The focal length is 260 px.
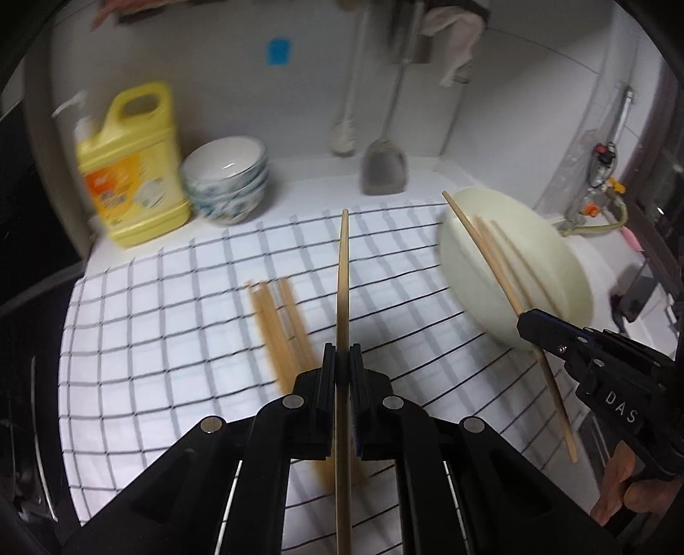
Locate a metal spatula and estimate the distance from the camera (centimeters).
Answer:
(385, 167), 40.5 centimeters

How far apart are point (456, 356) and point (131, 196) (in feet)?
1.465

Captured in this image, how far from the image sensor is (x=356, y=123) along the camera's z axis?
40.3 centimetres

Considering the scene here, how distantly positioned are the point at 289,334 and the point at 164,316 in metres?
0.147

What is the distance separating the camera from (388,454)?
6.7cm

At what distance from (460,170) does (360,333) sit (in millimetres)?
468

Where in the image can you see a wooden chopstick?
(343,273)

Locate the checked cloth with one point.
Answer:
(171,325)

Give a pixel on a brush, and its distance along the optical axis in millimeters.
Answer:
[344, 137], 405 millimeters

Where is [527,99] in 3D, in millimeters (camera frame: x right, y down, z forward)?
(347, -349, 302)

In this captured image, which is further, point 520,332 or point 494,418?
point 494,418

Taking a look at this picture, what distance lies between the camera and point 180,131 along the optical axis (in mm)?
281

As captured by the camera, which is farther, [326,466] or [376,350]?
[376,350]

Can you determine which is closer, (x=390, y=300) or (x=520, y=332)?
(x=520, y=332)

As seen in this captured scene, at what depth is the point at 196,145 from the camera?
311 millimetres

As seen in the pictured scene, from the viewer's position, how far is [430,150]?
52.8cm

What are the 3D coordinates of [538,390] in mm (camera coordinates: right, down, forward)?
(255, 137, 249)

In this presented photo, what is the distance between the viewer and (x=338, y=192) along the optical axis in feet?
1.436

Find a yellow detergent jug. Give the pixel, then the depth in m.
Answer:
[133, 171], 0.219 m

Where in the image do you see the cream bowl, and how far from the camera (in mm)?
(556, 273), 366 mm

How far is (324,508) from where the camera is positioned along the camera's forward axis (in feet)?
0.527

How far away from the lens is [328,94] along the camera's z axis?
34.3 centimetres

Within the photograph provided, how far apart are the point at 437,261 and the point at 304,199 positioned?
0.235m
